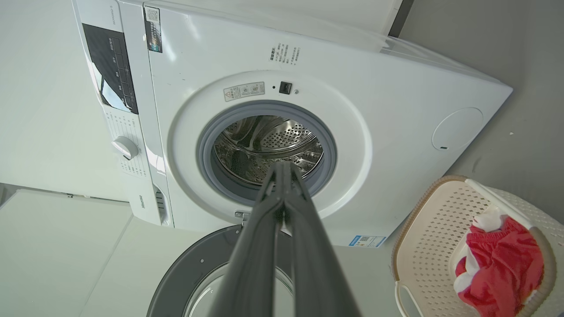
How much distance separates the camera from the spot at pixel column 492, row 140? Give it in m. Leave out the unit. 0.475
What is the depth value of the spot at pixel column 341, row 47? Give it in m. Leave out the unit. 0.360
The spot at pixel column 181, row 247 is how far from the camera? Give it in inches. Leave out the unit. 49.4
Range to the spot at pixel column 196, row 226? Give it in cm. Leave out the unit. 67.4
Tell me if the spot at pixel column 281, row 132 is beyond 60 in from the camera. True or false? false
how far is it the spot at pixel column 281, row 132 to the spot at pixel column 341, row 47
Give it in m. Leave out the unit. 0.584
